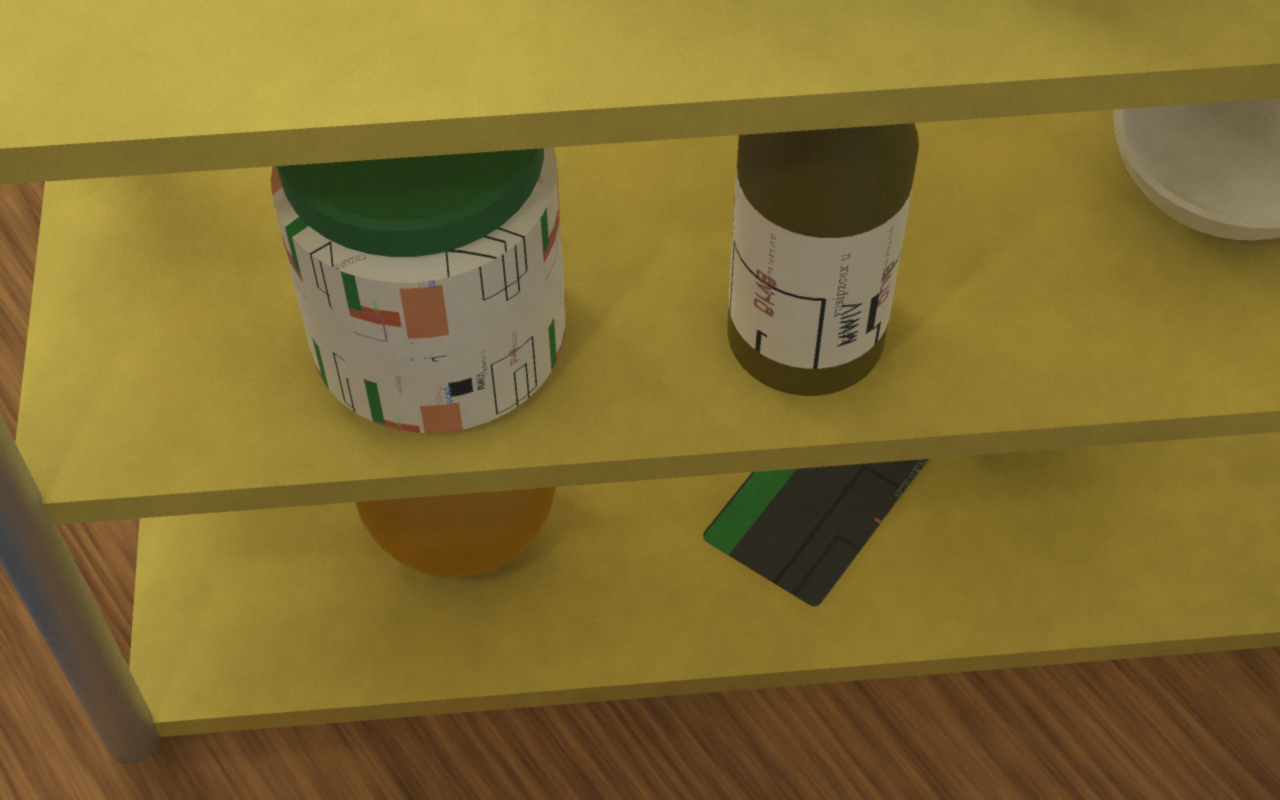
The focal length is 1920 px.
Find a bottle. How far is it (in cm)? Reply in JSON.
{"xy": [817, 252], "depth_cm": 53.7}
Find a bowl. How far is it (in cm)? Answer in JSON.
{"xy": [1208, 164], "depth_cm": 64.3}
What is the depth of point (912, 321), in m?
0.61
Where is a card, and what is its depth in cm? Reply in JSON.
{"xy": [808, 521], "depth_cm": 75.1}
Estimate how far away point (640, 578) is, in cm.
73.8
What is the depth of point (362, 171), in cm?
51.6
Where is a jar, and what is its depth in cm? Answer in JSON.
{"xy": [428, 281], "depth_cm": 52.0}
